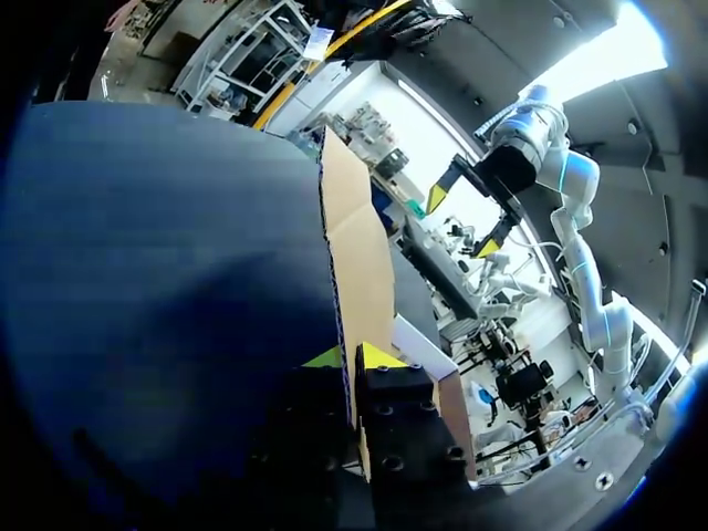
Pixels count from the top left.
i need the depth for point <502, 86>
[A] 2.7 feet
[B] 4.7 feet
[C] 8.3 feet
-> C
i need the depth for point <519, 186>
[A] 1.2 feet
[B] 0.8 feet
-> B
i need the depth for point <454, 106>
[A] 20.7 feet
[B] 36.1 feet
[C] 6.8 feet
[D] 11.8 feet
-> D
i need the depth for point <410, 87>
[A] 7.6 feet
[B] 4.8 feet
[C] 12.1 feet
[D] 19.2 feet
-> C
i need the depth for point <453, 90>
[A] 6.7 feet
[B] 11.4 feet
-> B
